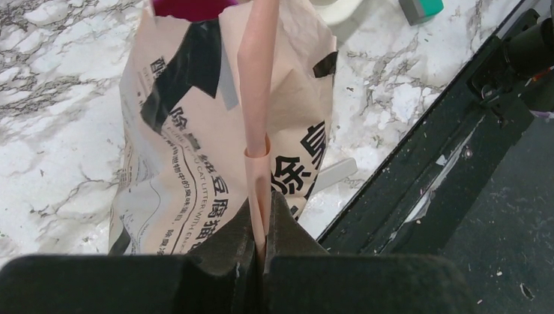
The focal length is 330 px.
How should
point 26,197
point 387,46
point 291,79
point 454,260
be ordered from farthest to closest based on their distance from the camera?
point 387,46
point 454,260
point 26,197
point 291,79

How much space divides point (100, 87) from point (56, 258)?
0.347 m

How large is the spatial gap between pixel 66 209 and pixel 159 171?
0.184 meters

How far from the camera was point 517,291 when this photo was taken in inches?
16.47

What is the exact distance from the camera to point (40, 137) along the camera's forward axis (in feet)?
1.026

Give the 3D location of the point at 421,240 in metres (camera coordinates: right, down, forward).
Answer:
(0.178, 0.103, 0.394)

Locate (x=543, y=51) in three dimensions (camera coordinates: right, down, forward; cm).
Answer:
(35.7, -14.1, 42.3)

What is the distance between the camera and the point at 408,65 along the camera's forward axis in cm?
43.6

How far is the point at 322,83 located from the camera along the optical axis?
0.512ft

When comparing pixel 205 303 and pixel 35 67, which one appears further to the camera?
pixel 35 67

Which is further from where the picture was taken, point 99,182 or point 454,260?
point 454,260

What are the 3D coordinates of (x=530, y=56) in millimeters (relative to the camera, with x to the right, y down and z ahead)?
(353, -139, 439)

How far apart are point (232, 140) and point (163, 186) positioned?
65 mm

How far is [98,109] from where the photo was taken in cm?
32.9

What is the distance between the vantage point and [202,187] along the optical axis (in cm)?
16.9

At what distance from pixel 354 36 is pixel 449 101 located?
0.161m

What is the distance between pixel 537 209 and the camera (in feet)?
1.472

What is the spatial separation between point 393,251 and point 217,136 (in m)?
0.310

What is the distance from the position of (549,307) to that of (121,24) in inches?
25.24

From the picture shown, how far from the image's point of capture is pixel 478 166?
43.4cm

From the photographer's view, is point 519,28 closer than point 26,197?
No

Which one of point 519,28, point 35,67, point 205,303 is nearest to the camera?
point 205,303

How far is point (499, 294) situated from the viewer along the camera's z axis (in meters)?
0.410
